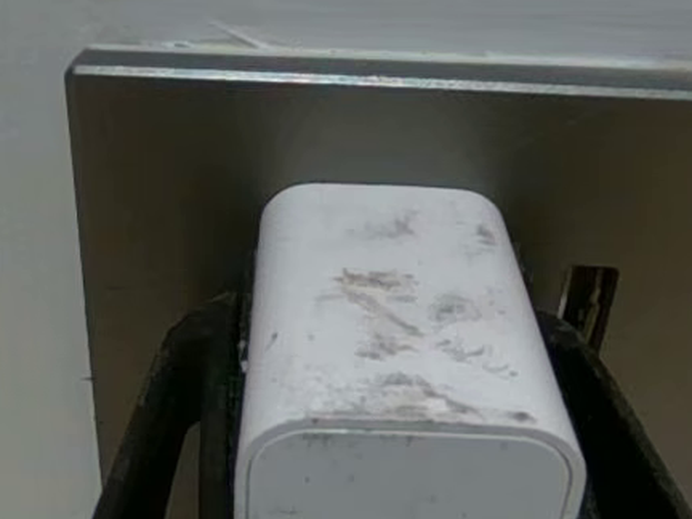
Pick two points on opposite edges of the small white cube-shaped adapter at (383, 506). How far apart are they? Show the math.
Actual size ≈ 3.1 cm
Opposite edges: (236, 503), (579, 511)
Size in pixels = sqrt((579 - 236)^2 + (511 - 503)^2) = 343 px
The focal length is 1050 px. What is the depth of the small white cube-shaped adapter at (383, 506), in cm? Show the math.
Depth = focal length * actual size / size in pixels = 1050 * 3.1 / 343 = 9.5 cm
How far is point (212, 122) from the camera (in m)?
0.116
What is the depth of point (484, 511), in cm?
9.3
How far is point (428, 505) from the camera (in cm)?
9.3
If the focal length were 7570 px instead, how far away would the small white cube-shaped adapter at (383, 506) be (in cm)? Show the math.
Depth = focal length * actual size / size in pixels = 7570 * 3.1 / 343 = 68.4 cm
